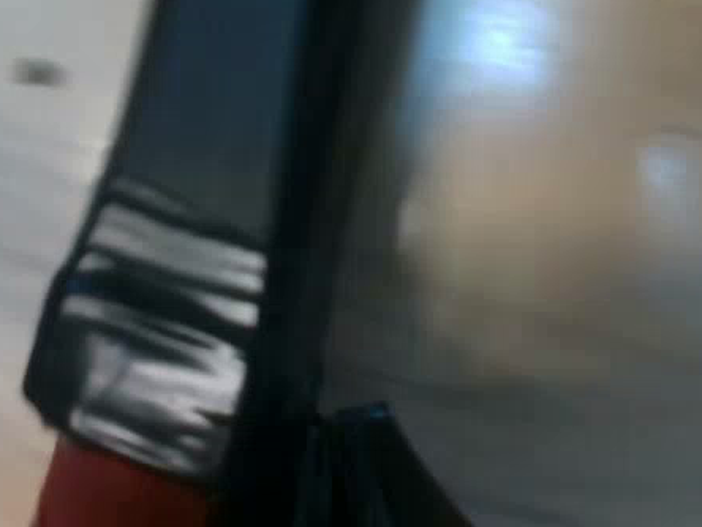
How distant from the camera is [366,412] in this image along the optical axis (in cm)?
11.2

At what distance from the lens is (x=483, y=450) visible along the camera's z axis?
0.110m

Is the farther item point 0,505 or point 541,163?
point 0,505

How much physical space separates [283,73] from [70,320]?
3.7 cm

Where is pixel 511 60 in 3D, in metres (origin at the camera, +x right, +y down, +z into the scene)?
(0.016, -0.020, 0.099)

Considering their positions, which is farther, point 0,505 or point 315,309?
point 0,505

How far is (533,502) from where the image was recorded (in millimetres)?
110

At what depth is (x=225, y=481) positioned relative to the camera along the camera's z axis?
103 mm

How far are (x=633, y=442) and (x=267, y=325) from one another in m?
0.041

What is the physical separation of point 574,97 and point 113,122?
5.1 centimetres

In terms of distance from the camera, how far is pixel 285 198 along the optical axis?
0.346ft

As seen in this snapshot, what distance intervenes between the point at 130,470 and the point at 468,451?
0.038 meters

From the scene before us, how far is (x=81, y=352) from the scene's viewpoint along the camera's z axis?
0.109m

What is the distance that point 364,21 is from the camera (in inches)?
4.02

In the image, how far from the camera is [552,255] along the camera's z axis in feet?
0.336

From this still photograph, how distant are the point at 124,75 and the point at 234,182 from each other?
0.059 ft

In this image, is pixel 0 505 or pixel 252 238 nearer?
pixel 252 238

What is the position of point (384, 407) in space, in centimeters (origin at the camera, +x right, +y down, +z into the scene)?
(0.4, 1.7, 11.1)

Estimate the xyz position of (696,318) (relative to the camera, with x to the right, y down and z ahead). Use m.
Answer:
(0.035, 0.006, 0.100)

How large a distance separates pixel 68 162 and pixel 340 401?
0.141 ft

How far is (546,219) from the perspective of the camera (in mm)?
102
